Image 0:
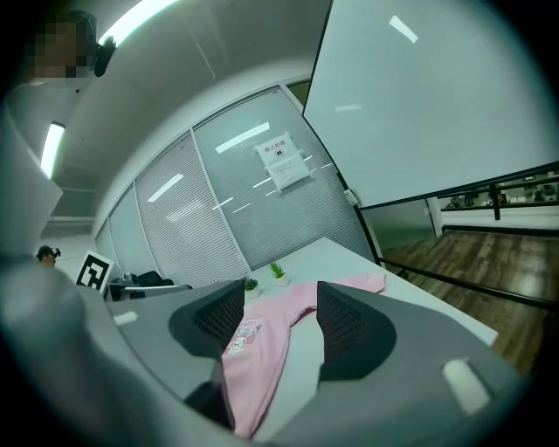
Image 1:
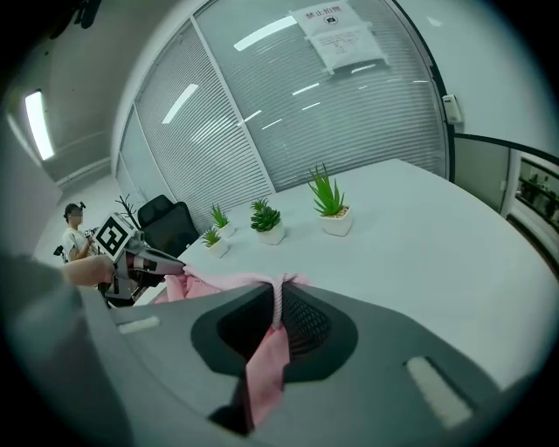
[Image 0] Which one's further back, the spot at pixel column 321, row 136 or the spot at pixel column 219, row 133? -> the spot at pixel column 219, row 133
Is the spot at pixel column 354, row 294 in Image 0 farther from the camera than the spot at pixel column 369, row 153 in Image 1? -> nope
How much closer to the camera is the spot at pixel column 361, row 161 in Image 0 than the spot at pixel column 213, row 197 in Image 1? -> 0.378 m
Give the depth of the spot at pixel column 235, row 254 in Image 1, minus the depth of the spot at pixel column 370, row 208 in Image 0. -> -0.416 m
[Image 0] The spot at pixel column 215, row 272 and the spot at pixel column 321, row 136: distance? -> about 1.476 m
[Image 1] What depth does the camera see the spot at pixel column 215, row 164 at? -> about 0.859 m
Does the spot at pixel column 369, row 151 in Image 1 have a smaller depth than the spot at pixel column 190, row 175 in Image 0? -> yep
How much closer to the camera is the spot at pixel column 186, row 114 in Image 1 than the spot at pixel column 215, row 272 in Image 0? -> 0.436 m
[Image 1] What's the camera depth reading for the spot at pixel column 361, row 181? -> about 0.415 m
